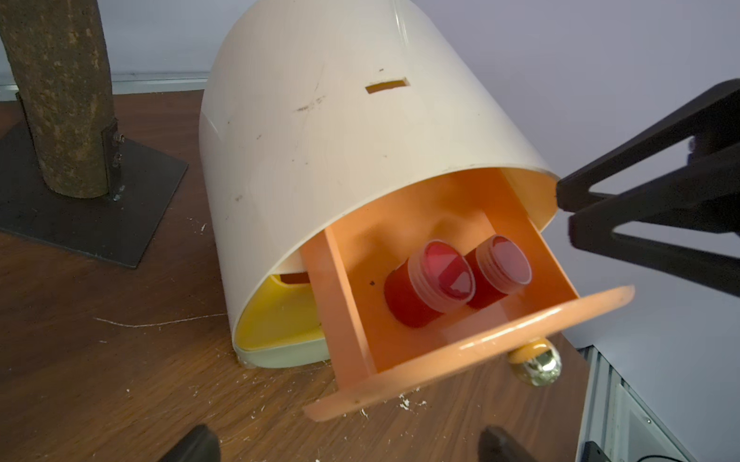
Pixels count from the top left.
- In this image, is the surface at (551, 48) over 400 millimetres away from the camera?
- Yes.
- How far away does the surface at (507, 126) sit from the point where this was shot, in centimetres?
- 19.0 centimetres.
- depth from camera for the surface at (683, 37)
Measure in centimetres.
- 45.7 centimetres.
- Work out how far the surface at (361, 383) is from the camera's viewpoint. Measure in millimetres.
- 111 millimetres.
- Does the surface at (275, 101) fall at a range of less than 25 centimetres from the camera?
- Yes.
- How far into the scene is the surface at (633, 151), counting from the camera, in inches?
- 6.8 inches.
